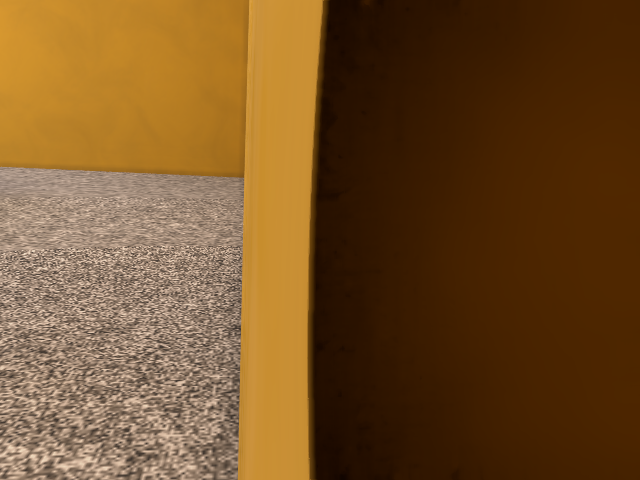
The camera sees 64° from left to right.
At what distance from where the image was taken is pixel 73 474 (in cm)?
57.1

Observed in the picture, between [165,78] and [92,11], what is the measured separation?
0.625 metres

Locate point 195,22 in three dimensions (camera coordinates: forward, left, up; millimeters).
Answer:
(3591, 871, 1522)

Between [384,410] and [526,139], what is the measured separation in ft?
0.397

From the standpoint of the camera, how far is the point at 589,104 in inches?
3.13

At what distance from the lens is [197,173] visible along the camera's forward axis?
12.519 feet

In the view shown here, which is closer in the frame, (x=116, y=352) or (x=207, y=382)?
(x=207, y=382)

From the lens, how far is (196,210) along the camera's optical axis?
2319 millimetres

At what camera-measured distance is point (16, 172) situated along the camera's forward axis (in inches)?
131.46

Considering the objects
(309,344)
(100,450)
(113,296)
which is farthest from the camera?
(113,296)

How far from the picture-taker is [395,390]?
17.3cm

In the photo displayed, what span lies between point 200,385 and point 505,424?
2.418 ft

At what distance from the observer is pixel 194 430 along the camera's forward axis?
2.185 feet

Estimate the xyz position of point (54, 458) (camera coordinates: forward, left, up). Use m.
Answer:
(0.596, 0.308, -0.254)

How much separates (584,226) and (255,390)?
56 millimetres

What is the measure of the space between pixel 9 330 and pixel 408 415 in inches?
38.68

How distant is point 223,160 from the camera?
382.2 cm

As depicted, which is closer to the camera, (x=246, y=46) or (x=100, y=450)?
(x=100, y=450)

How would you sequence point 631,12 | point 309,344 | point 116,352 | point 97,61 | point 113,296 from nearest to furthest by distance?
point 631,12, point 309,344, point 116,352, point 113,296, point 97,61

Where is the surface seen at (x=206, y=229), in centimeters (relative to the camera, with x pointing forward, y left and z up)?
(192.1, 42.5, 3.9)

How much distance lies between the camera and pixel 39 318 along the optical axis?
997 millimetres

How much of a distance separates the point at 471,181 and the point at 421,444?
78 millimetres

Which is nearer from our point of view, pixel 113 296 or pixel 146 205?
pixel 113 296
